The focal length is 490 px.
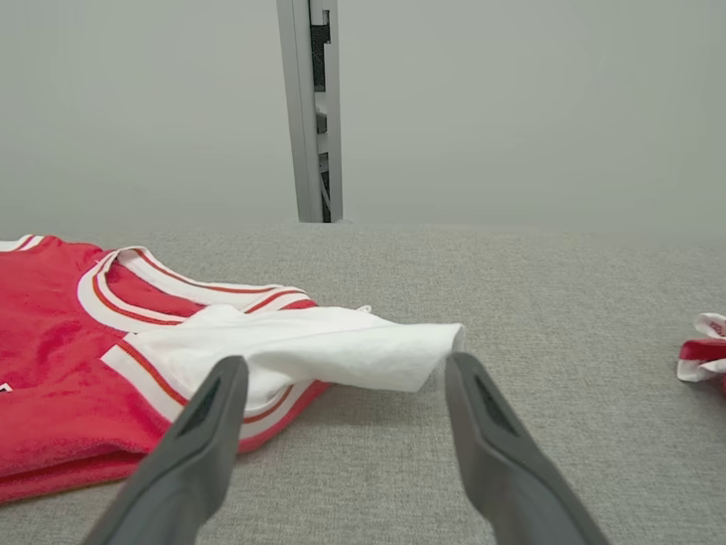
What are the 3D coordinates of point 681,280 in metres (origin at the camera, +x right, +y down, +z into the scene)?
(0.216, 0.006, 0.344)

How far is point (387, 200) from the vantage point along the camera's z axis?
2.287ft

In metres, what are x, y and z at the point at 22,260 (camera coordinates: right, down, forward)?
(-0.220, -0.008, 0.304)

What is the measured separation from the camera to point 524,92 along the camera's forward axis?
61.5cm

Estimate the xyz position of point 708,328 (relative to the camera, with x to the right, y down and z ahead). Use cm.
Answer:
(17.1, 2.8, 25.0)

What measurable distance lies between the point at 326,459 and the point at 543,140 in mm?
561

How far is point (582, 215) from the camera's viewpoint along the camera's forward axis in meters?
0.691

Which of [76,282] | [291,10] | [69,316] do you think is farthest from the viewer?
[291,10]

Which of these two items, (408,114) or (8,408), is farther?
(408,114)

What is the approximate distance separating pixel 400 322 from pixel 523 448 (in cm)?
20.5

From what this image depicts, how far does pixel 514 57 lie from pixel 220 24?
35.1 centimetres

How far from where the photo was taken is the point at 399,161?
66.8 centimetres

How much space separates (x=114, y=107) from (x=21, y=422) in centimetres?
56.2

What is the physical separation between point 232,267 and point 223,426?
0.859ft

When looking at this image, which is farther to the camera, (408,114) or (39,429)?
(408,114)

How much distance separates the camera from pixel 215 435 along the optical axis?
0.083 m

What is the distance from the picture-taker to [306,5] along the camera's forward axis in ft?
1.920

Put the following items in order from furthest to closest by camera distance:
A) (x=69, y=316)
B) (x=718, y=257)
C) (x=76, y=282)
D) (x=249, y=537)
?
(x=718, y=257)
(x=76, y=282)
(x=69, y=316)
(x=249, y=537)

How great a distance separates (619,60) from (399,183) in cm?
29.5

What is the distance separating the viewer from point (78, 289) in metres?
0.284

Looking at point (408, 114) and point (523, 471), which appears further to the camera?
point (408, 114)

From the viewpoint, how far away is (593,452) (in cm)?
21.0

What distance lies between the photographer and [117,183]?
0.679 meters
